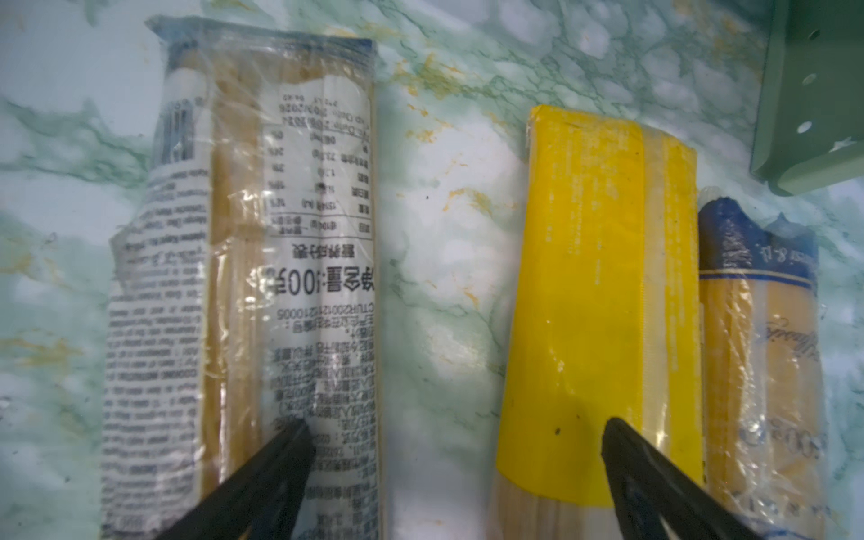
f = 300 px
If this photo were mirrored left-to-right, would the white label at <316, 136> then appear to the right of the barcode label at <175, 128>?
no
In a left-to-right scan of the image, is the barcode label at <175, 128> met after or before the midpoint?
before
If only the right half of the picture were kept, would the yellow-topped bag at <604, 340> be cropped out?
no
